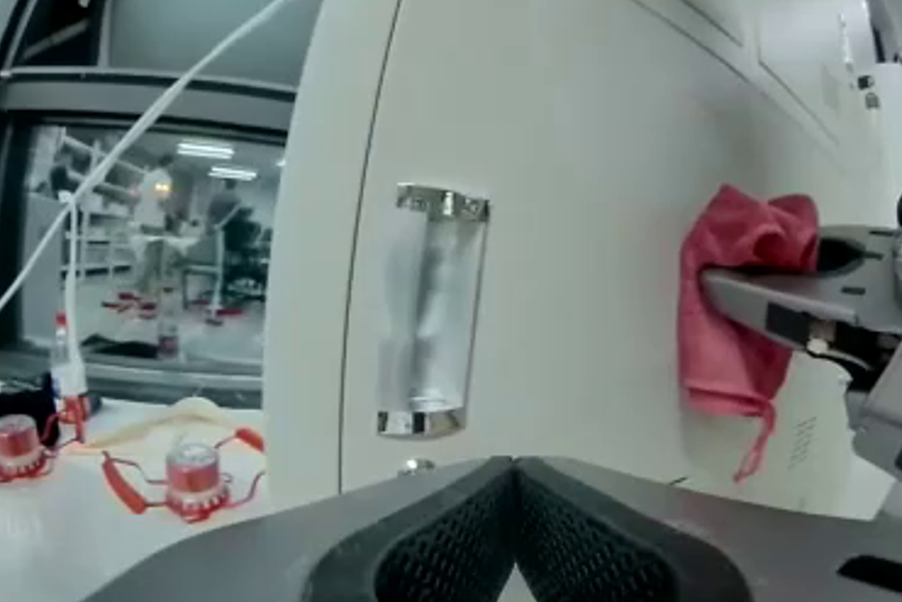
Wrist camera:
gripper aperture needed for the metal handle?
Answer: It measures about 39mm.
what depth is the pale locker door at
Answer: It's 176mm away.
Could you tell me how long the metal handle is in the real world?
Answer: Somewhere around 109mm.
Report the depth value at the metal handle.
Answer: Depth: 154mm.
